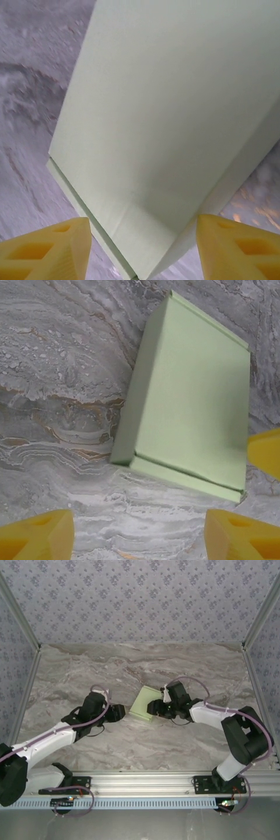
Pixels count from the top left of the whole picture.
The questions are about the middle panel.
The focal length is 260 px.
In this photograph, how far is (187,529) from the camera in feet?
0.744

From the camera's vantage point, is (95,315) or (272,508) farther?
(272,508)

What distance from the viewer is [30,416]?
184 mm

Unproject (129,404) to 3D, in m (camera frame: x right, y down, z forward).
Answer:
(-0.009, -0.012, 0.215)

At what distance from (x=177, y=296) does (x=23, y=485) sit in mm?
193

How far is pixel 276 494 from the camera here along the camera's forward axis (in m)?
0.299

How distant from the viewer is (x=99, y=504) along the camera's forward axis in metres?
0.193

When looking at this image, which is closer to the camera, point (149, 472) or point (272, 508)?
point (149, 472)

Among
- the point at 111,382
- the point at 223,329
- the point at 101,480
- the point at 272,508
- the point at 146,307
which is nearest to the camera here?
the point at 101,480

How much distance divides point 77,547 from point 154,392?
12.0 centimetres

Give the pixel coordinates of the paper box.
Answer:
(192, 410)

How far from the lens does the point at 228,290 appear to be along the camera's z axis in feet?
1.157

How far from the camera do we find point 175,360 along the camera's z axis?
0.685ft

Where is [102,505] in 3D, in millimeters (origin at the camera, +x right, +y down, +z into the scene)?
(-28, 64, 194)

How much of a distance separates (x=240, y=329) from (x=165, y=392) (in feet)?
0.683

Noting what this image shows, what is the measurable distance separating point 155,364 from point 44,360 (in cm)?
8.5

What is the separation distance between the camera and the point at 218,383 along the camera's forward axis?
0.227 meters

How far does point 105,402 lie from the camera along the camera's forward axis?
21.7 centimetres
